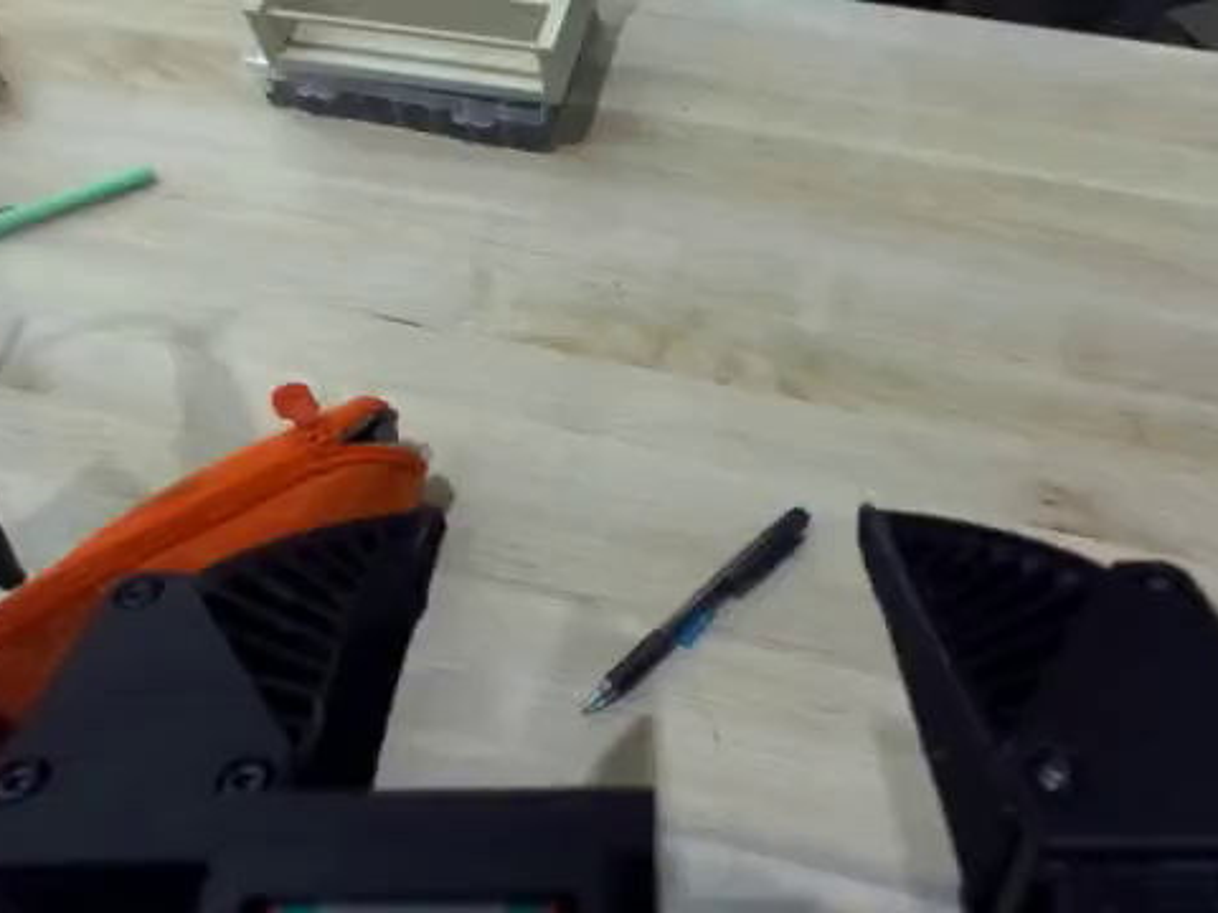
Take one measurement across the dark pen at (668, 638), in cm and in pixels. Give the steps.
True size ≈ 14.3 cm
Edges: (585, 711), (808, 516)
Apparent size = √((808 − 585)² + (711 − 516)²) = 296 px
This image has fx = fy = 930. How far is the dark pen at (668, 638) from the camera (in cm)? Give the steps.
Depth = focal length × true size / apparent size = 930 × 14.3 / 296 = 44.9 cm
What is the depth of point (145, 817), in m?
0.10
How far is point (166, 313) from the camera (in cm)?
53.3
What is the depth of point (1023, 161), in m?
0.57
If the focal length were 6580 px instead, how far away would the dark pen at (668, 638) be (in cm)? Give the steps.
Depth = focal length × true size / apparent size = 6580 × 14.3 / 296 = 317.9 cm
